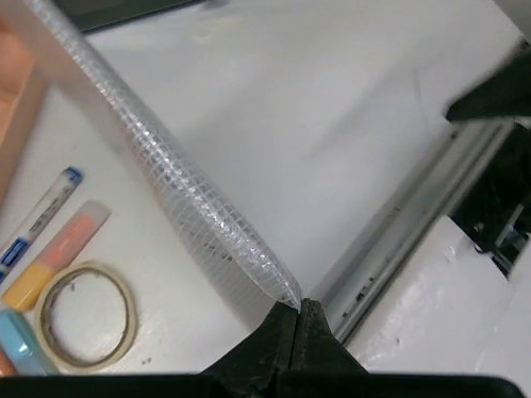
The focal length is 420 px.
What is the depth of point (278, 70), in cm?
50.3
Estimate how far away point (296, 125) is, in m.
0.497
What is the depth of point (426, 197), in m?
0.546
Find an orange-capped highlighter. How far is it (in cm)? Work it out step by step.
Pixel: (65, 247)
Edges: (11, 308), (102, 205)
Size in pixels = sqrt((102 - 11)**2 + (308 - 205)**2) = 137 px
Physical size ~ 12.0 cm
Distance from the camera = focal length * physical size / size in pixels = 420 * 12.0 / 137 = 36.8 cm
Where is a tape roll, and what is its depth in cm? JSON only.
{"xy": [65, 361], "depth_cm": 37.0}
